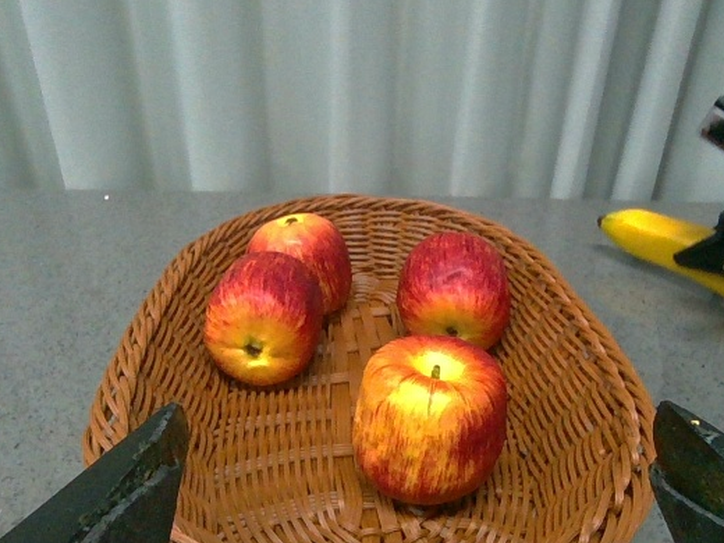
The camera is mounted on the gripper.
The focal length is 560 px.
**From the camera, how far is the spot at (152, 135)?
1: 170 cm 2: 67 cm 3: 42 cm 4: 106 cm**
2

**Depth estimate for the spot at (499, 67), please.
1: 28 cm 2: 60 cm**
2

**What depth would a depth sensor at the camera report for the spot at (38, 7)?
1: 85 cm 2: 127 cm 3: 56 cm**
3

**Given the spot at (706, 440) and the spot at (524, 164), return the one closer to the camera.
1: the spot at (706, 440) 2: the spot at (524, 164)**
1

